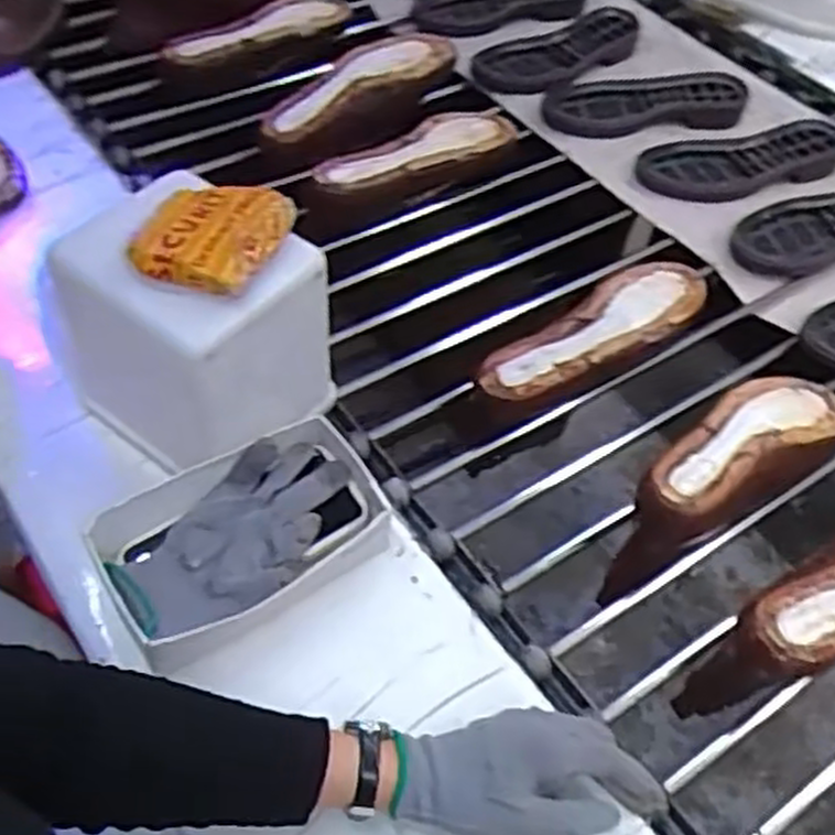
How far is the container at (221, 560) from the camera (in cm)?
62.2
